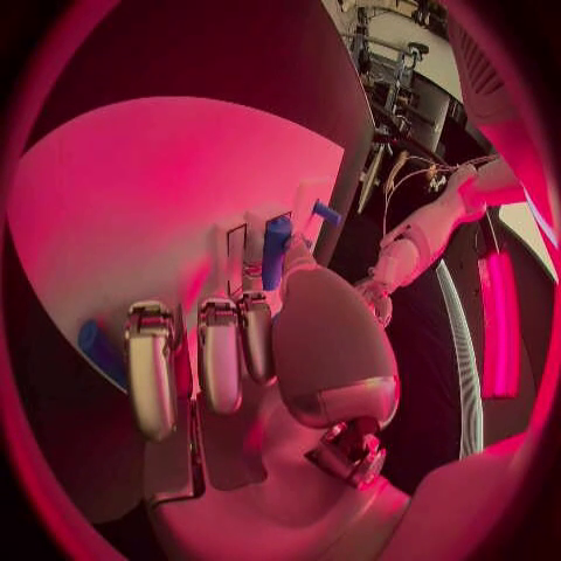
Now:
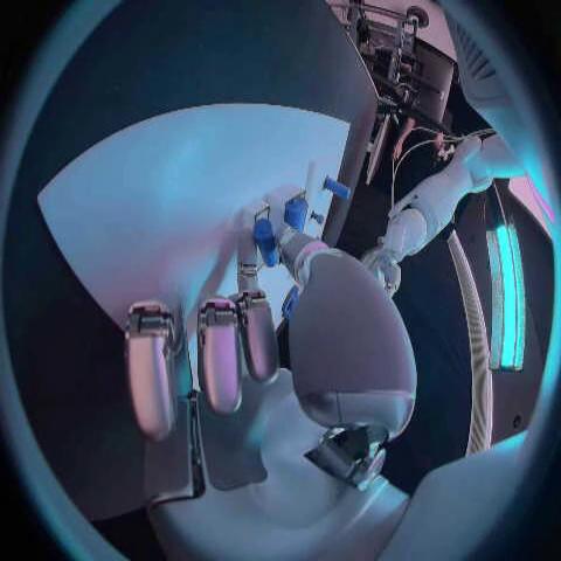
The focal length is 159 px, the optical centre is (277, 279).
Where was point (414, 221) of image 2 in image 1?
[406, 251]
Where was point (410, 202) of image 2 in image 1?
[403, 232]
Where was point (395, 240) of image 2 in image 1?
[386, 271]
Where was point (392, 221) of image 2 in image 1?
[383, 251]
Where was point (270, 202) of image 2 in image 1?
[248, 220]
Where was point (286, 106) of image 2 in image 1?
[276, 118]
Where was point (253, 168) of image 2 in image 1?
[233, 181]
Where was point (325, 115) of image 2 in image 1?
[319, 135]
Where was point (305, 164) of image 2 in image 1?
[294, 184]
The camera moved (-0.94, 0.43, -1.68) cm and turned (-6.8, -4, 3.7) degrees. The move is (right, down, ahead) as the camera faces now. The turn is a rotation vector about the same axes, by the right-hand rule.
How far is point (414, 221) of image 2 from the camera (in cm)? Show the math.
Same point in image 1: (406, 251)
Lens distortion: too large to triangulate
Depth by eye ≈ 28.3 cm
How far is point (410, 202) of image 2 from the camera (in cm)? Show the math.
Same point in image 1: (403, 232)
Lens distortion: too large to triangulate
Depth by eye ≈ 30.8 cm
